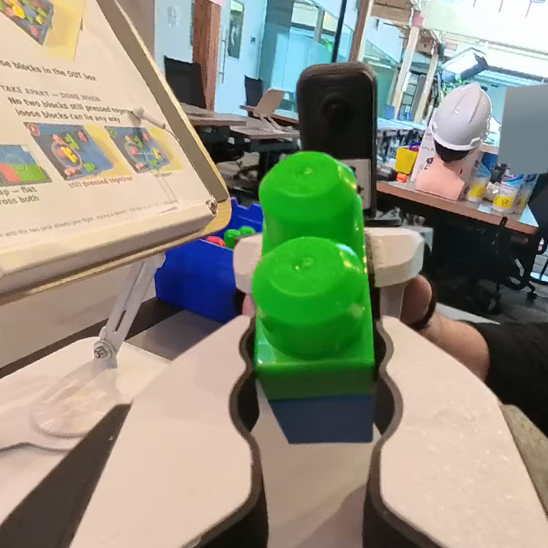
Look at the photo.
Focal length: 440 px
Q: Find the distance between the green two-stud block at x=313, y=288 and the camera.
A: 3.9 inches
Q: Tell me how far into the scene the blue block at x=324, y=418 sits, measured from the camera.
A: 5.1 inches
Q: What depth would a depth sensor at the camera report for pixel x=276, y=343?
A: 4.4 inches
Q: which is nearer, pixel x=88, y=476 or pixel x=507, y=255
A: Pixel x=88, y=476
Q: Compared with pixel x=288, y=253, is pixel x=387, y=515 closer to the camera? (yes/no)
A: Yes
